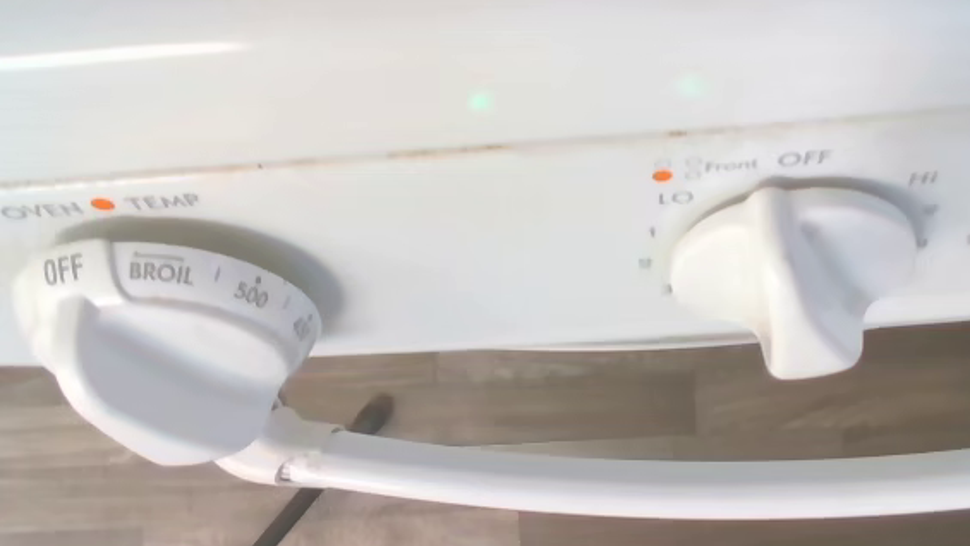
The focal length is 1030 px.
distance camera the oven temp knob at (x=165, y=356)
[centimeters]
20.2
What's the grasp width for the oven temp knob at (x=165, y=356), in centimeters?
3.9
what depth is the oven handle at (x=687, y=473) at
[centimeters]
30.6
